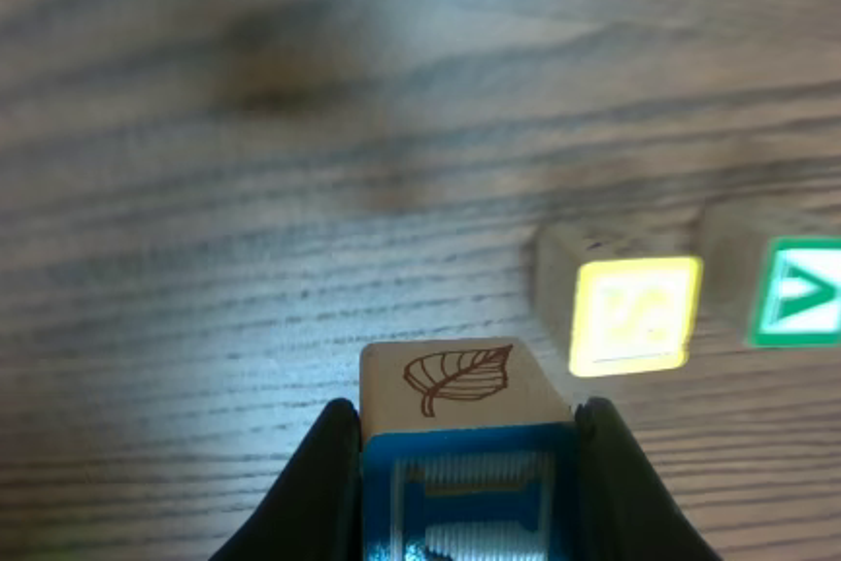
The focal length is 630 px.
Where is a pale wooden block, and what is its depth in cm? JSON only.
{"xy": [441, 385], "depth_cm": 10.0}
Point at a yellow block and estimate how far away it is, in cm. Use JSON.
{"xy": [636, 307], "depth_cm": 14.9}
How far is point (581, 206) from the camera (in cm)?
17.2
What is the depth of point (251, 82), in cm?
14.6
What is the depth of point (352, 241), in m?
0.16
